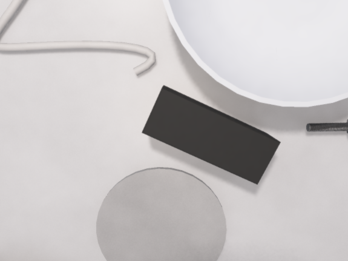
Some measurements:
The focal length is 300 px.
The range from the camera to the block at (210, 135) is 18.6 cm.
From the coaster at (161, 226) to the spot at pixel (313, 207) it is 11.6 cm.
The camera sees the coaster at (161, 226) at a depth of 22.6 cm.
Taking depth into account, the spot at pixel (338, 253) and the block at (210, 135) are 15.1 cm apart.
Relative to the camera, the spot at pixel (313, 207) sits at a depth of 22.8 cm.
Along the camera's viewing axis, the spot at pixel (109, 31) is 20.3 cm out.
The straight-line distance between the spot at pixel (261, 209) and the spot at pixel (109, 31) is 17.1 cm.
